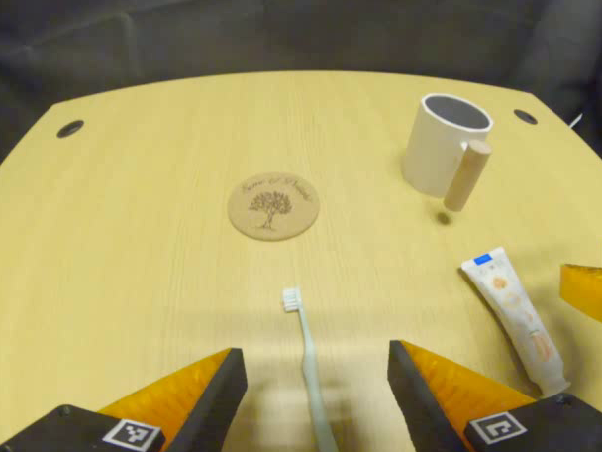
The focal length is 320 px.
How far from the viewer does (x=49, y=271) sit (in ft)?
0.868

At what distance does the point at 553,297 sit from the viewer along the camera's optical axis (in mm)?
257

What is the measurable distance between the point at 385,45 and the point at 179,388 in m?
0.818

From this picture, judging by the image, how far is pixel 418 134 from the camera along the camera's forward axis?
1.061 ft

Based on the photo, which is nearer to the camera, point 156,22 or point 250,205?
point 250,205

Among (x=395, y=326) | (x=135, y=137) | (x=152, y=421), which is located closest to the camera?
(x=152, y=421)

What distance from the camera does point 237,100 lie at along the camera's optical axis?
48.8cm

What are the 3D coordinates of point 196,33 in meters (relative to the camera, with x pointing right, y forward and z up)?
(-0.249, 0.585, 0.509)

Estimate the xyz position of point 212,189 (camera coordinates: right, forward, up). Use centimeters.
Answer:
(-10.1, 34.7, 4.6)

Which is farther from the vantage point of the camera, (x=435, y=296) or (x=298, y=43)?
(x=298, y=43)

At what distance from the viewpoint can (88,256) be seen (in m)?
0.282

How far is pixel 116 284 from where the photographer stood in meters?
0.263

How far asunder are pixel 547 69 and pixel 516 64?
135 mm

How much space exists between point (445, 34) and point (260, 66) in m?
0.471

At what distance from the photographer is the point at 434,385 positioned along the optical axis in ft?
0.330

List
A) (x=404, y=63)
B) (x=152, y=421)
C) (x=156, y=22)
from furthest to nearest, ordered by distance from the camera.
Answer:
(x=404, y=63), (x=156, y=22), (x=152, y=421)

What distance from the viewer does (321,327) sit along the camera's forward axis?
9.81 inches

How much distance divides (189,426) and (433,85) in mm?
717

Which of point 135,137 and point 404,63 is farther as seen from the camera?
point 404,63

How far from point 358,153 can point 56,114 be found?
25.05 inches

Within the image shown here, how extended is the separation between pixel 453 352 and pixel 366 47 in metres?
0.738

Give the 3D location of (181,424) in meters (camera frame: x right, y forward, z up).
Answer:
(-0.039, 0.078, -0.073)

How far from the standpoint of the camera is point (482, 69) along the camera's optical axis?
66.6 cm
